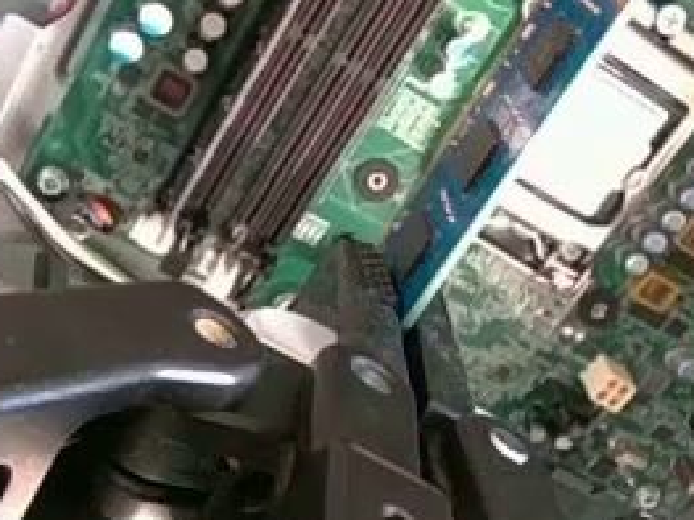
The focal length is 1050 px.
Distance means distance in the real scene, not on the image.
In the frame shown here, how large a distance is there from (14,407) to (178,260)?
0.587 feet

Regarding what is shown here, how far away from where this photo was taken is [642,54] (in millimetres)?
265

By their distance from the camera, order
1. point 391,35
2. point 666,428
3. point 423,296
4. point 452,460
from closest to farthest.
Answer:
point 452,460
point 423,296
point 391,35
point 666,428

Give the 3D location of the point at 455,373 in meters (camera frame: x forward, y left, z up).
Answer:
(0.145, -0.015, -0.016)

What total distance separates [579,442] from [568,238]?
71 mm

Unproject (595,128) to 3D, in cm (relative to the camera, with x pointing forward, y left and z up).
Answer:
(27.1, -6.2, 3.2)

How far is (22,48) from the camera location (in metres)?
0.27

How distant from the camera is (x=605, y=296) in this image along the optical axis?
0.977 ft

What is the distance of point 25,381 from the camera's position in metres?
0.09

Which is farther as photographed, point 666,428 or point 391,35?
point 666,428

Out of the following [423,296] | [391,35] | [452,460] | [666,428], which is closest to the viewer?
[452,460]

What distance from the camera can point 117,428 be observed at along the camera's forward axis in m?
0.11

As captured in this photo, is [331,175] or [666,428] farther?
[666,428]

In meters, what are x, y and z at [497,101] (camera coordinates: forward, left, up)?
(0.167, -0.023, 0.024)

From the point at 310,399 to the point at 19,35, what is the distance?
176mm

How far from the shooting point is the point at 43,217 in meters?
0.27

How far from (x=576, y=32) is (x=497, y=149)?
0.064 ft

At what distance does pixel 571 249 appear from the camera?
28.8 cm

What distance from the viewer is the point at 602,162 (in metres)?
0.28

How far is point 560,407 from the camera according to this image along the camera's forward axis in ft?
1.02

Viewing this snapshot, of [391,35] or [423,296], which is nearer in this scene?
[423,296]

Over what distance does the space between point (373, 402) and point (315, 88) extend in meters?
0.15

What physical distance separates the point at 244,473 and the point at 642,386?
0.714ft
